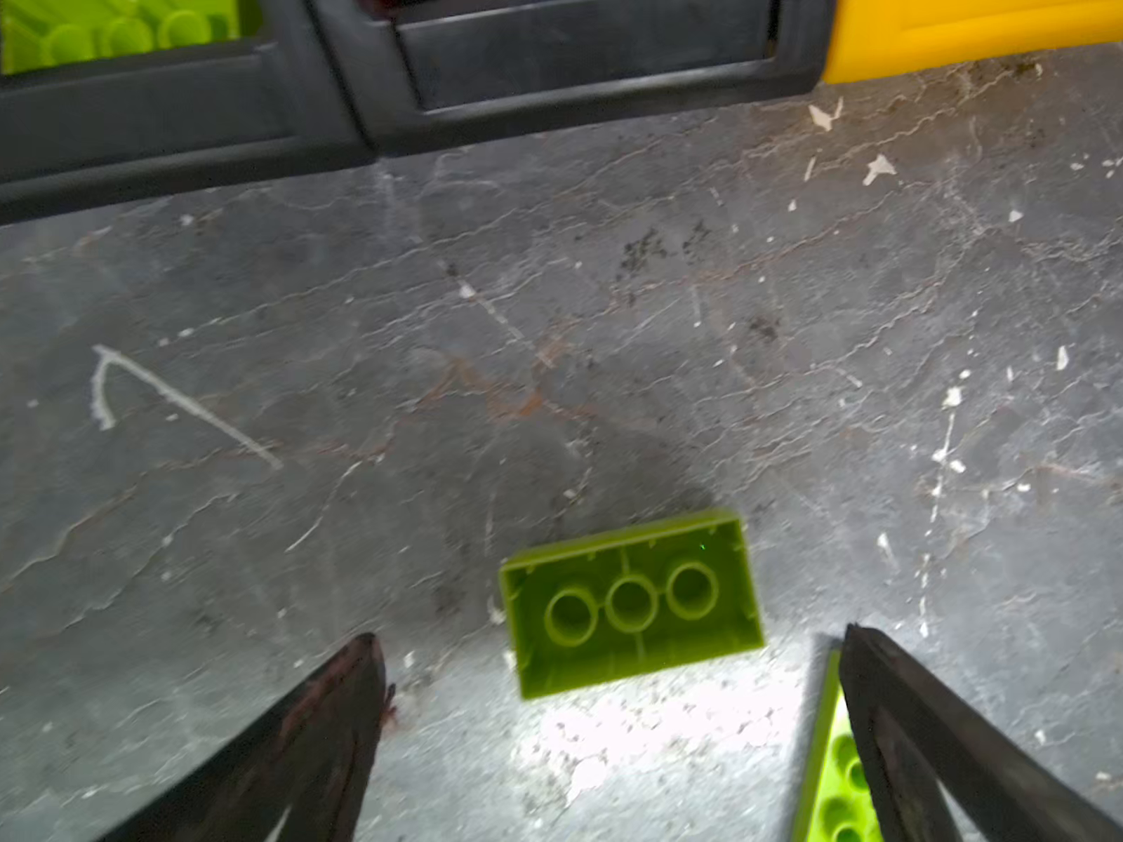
The lime green studded plastic brick at x=622, y=603 appears at a camera distance of one hundred twenty-four millimetres.
A ruler laid along the lime green studded plastic brick at x=622, y=603 would read about sixty-three millimetres.
The distance separating the lime green studded plastic brick at x=622, y=603 and the yellow bin at x=894, y=36 is roughly one hundred fifty-three millimetres.
